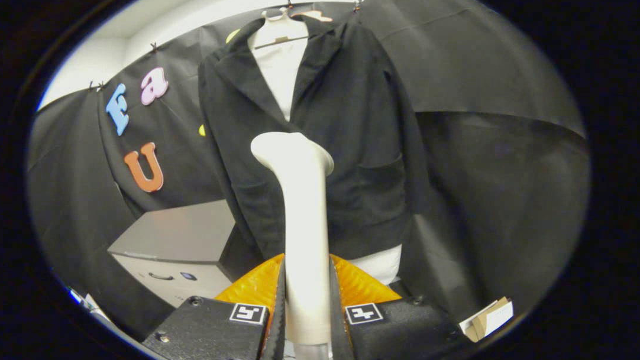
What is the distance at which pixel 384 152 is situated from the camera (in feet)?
1.137

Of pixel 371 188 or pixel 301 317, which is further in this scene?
pixel 371 188

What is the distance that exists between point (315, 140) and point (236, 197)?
0.692 ft

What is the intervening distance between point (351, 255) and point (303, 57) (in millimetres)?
483

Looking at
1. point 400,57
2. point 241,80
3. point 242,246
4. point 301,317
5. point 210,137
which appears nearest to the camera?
point 301,317

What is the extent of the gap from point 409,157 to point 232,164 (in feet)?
1.191

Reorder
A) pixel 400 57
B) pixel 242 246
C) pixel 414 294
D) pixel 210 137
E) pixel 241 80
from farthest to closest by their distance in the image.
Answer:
pixel 414 294 > pixel 400 57 > pixel 242 246 > pixel 210 137 > pixel 241 80

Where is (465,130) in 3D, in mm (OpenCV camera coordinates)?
(431, -167, 419)

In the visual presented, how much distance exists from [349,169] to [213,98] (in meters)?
0.320

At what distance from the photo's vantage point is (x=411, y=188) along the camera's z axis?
0.393m

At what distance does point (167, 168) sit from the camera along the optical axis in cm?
75.8

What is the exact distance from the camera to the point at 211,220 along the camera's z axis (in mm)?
453

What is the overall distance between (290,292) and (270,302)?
27 mm

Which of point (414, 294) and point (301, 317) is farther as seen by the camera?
point (414, 294)

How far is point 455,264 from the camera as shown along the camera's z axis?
0.635m

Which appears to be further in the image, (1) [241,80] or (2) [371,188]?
(2) [371,188]

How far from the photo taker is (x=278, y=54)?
0.290 m

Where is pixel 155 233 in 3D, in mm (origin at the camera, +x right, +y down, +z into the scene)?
(-507, 191, 400)

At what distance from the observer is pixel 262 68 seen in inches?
11.77

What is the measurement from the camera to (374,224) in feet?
1.262

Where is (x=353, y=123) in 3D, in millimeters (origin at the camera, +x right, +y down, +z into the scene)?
(62, -118, 333)

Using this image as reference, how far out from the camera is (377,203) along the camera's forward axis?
1.220ft

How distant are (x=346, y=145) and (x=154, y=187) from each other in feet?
3.571
